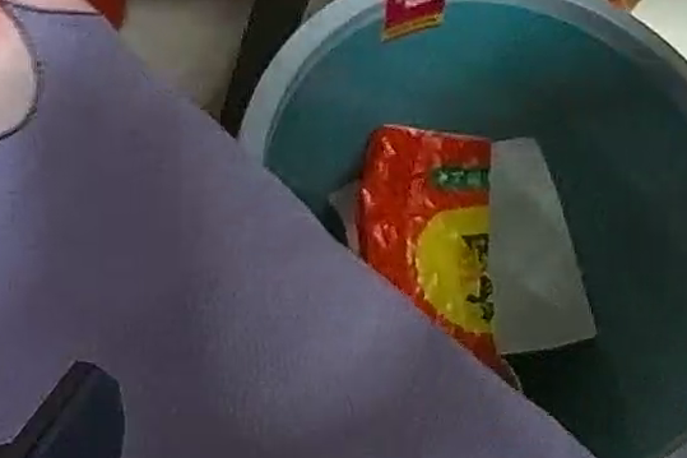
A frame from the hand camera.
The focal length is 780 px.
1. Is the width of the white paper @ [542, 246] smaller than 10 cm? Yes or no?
Yes
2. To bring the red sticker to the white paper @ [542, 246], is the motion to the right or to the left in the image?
Right
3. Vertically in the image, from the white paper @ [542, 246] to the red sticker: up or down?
Up
